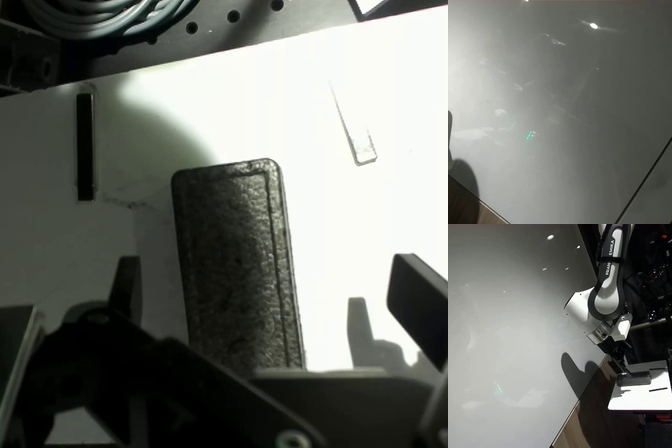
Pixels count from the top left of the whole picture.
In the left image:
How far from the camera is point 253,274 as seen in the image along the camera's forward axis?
0.21 m

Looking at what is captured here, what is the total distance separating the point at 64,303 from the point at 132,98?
11.8 centimetres

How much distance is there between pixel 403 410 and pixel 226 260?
0.432 feet

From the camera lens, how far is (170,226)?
237mm

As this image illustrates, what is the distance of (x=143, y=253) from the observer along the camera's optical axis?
0.24 meters

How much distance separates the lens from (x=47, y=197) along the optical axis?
0.815 ft

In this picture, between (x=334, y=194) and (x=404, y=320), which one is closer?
(x=404, y=320)

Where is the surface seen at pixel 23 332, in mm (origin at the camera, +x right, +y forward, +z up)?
(-46, 101, -25)

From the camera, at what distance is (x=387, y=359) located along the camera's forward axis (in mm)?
222

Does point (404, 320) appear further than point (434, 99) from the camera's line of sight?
No

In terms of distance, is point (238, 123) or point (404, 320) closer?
point (404, 320)

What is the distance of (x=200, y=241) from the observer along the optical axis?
217mm

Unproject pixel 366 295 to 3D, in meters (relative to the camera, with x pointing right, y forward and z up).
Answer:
(0.067, 0.224, -0.034)

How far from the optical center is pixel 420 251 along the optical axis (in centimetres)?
22.1

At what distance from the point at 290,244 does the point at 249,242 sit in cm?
2.5

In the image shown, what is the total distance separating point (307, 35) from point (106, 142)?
0.12 m

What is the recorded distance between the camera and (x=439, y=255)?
0.22m

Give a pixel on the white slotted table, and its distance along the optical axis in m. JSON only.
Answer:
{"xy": [37, 236], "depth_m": 0.249}
